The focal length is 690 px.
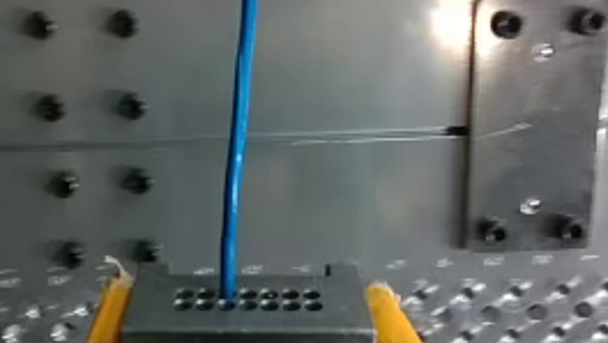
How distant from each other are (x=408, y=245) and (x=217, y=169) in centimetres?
8.5

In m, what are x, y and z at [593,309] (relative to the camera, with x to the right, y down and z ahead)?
(0.122, 0.059, 0.305)

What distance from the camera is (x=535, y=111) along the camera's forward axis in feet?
0.901

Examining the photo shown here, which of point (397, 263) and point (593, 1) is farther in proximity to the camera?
point (397, 263)

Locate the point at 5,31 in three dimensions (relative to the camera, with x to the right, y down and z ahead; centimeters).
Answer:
(-10.9, -5.1, 24.7)

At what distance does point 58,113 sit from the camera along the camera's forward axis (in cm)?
25.7

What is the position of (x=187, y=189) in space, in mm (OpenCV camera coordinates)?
(-46, 7, 271)

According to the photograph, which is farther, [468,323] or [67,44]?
[468,323]

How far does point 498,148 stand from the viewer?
27.7 centimetres

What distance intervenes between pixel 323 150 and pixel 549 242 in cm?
10.0

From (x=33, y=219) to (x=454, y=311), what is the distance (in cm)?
17.8

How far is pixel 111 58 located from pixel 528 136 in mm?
161

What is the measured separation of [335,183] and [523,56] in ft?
0.274

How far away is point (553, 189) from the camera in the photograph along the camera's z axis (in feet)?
0.933

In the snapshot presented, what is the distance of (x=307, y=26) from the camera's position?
260 millimetres

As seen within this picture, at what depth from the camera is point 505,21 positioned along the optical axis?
0.265m

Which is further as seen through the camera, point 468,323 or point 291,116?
point 468,323

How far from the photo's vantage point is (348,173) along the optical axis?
277 mm

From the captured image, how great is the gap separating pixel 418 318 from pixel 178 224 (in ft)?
0.359

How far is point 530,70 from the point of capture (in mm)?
270

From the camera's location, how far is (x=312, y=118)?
27.0 centimetres

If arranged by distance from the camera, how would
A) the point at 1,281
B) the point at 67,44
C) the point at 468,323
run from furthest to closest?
the point at 468,323, the point at 1,281, the point at 67,44

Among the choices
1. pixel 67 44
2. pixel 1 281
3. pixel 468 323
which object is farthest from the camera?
pixel 468 323
